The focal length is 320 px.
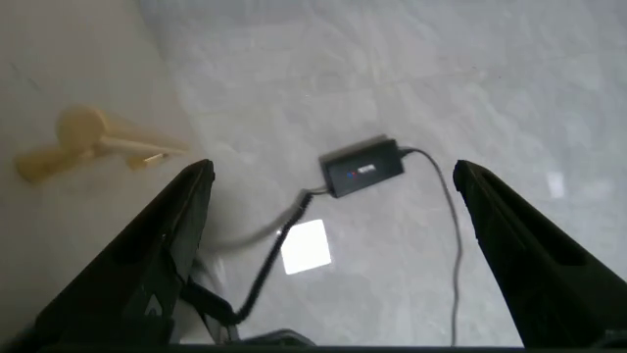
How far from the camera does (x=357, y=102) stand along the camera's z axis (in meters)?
0.87

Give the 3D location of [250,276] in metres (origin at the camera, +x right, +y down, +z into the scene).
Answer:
(-0.158, 0.259, 0.823)

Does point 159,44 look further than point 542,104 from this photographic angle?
No

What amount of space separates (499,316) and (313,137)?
804 mm

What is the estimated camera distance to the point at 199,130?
780 mm

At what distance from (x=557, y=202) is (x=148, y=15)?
4.198 feet

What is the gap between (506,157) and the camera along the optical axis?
0.97m

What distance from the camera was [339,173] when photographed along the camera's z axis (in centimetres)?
80.7

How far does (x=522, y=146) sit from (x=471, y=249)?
0.35 metres

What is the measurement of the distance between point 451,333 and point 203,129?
0.92m

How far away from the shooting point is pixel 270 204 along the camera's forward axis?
2.710 ft

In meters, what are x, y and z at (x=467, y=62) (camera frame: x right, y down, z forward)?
(0.448, -0.323, 0.926)

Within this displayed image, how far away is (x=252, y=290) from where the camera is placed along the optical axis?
32.43 inches

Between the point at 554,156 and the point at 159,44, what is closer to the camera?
the point at 159,44

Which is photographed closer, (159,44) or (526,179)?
(159,44)

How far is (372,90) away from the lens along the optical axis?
2.868ft

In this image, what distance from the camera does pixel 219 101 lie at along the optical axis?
78.9 cm

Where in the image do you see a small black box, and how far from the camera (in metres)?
[362,167], 0.818 metres

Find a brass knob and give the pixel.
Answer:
[83, 137]
